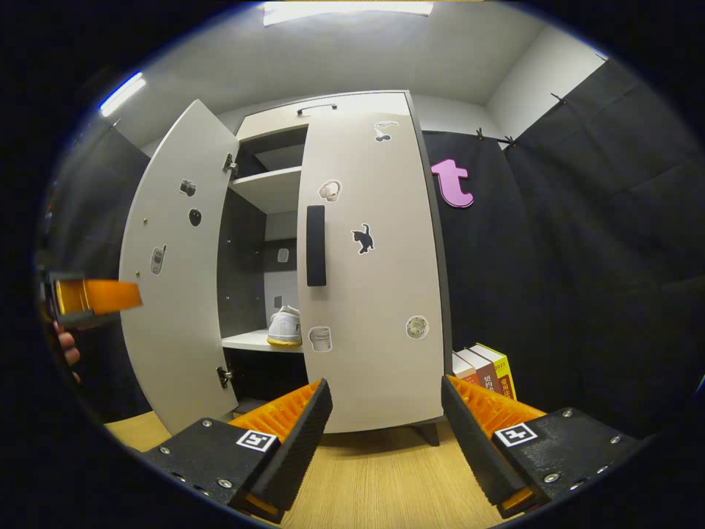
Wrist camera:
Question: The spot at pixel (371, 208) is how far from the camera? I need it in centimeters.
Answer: 45.0 cm

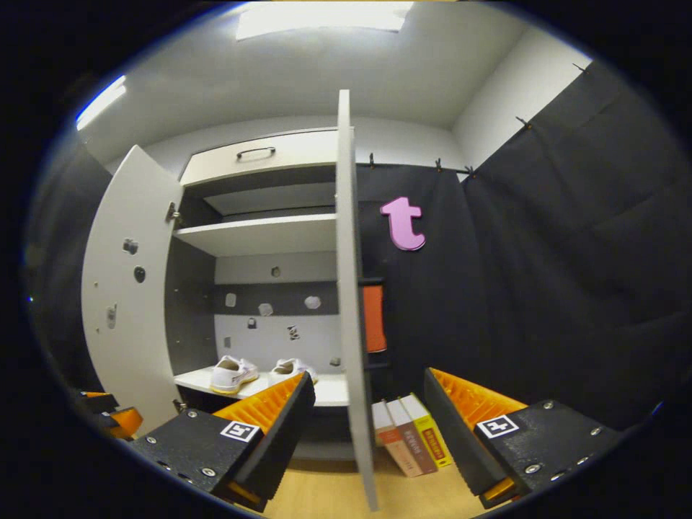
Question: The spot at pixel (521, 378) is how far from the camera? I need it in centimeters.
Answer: 61.2 cm

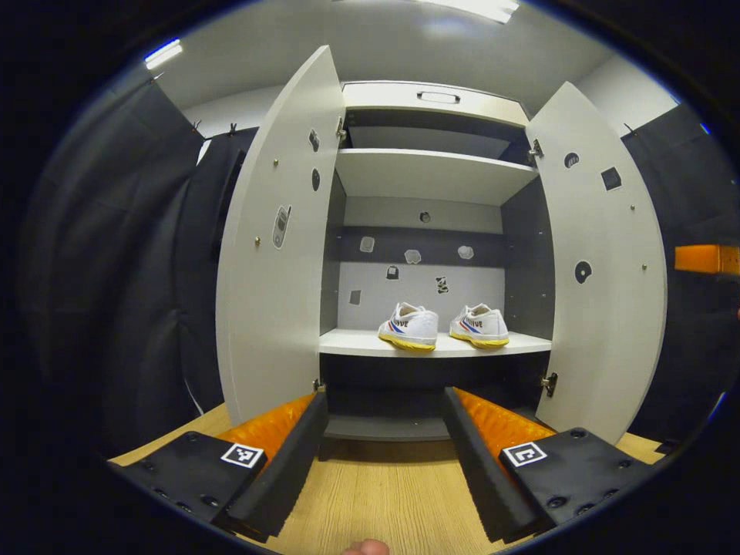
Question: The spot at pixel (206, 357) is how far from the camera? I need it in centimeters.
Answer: 92.9 cm

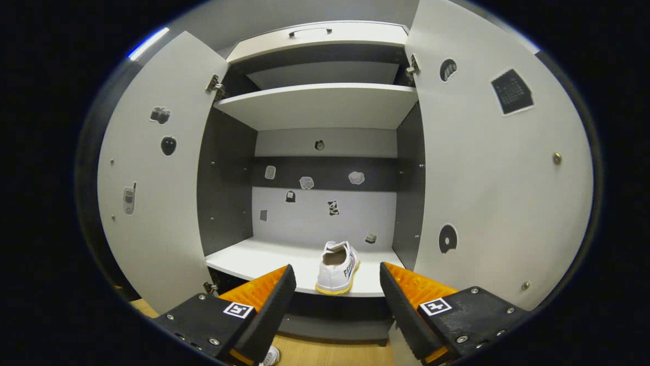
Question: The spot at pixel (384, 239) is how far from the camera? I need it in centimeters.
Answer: 52.5 cm

